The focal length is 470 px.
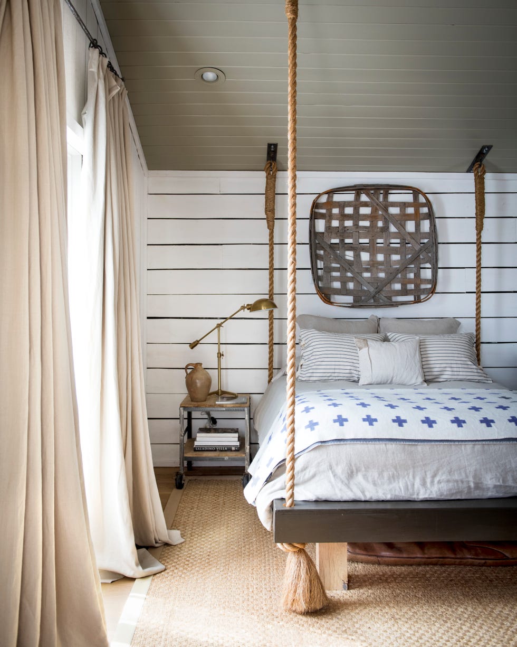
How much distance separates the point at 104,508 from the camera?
1.99 m

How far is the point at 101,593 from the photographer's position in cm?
157

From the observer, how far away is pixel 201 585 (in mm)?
1909

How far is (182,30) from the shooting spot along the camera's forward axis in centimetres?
251

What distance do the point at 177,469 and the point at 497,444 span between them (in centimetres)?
231

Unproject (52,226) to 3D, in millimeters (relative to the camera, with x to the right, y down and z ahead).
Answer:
(-622, -293, 1419)

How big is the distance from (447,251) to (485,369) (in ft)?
3.06

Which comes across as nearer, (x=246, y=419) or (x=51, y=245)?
(x=51, y=245)

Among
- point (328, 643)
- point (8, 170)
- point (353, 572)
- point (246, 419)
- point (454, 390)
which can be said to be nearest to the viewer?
point (8, 170)

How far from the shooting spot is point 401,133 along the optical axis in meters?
3.19

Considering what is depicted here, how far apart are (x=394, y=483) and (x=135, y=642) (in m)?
1.04

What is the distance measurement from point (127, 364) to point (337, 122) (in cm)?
209

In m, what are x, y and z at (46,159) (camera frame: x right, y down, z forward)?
(-0.62, -0.48, 1.38)

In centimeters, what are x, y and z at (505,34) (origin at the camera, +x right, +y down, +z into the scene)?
(135, -158, 257)

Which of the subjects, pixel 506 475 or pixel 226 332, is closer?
pixel 506 475

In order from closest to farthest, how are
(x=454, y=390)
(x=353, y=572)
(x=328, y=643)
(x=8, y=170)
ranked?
1. (x=8, y=170)
2. (x=328, y=643)
3. (x=353, y=572)
4. (x=454, y=390)

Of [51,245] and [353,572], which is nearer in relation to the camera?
[51,245]

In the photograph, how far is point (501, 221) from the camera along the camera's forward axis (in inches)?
139

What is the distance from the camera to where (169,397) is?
3.46 meters

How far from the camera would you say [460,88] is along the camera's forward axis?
2.87 meters

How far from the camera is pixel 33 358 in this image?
1.31 meters

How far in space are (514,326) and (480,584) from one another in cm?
217

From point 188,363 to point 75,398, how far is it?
1.93 meters
